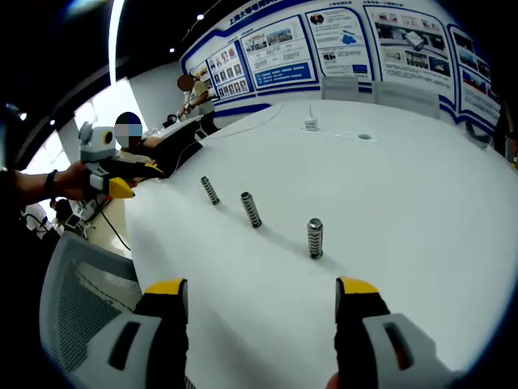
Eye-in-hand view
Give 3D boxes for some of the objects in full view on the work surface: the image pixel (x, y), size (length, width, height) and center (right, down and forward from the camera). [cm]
1. metal spring: [315, 227], [1.4, 1.2, 5.9], [6.0, 5.1, 16.8] cm
2. metal spring: [248, 201], [1.5, 1.1, 5.6], [-0.9, 2.4, 23.5] cm

